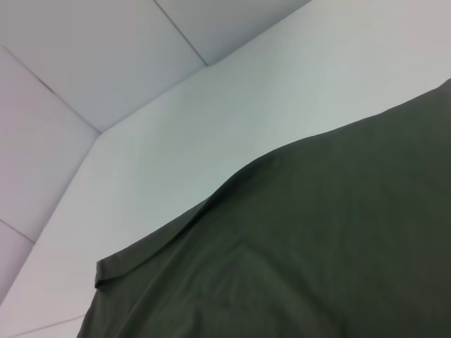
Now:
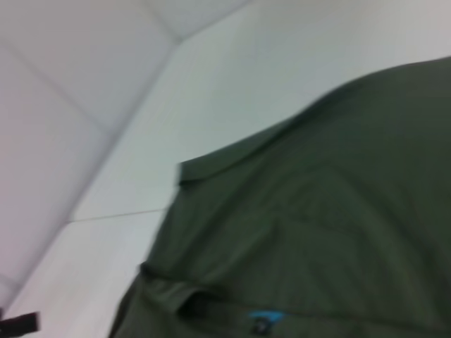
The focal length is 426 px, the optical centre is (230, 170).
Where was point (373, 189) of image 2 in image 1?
[290, 264]
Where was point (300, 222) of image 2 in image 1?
[223, 310]
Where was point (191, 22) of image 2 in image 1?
[108, 114]
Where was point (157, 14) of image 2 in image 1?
[73, 109]
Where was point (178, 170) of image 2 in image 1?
[96, 270]
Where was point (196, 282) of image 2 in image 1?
out of view
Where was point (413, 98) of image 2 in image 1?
[316, 169]
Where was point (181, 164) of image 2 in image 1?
[98, 263]
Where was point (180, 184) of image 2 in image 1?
[97, 285]
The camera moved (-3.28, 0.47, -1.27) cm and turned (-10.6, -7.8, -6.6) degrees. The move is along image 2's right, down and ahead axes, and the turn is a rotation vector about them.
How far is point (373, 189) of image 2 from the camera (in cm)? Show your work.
Same point in image 1: (290, 264)
Lens distortion: small
Without the rotation = (290, 264) rotated by (10.6, 7.8, 6.6) degrees = (342, 195)
Shift in x = 342 − 373 = -31 px
Pixels from centre = 342 − 230 = 112 px
Depth = (focal length × move right − pixels from centre × move ahead) / shift = (426 × (-3.28) − 112 × (-1.27)) / (-31) = (-1397.28 − (-142.24)) / (-31) = -1255.04 / (-31) = 40.5 cm
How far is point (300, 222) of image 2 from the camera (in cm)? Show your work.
Same point in image 1: (223, 310)
Lens distortion: small
Without the rotation = (223, 310) rotated by (10.6, 7.8, 6.6) degrees = (269, 229)
Shift in x = 269 − 300 = -31 px
Pixels from centre = 269 − 230 = 39 px
Depth = (focal length × move right − pixels from centre × move ahead) / shift = (426 × (-3.28) − 39 × (-1.27)) / (-31) = (-1397.28 − (-49.53)) / (-31) = -1347.75 / (-31) = 43.5 cm
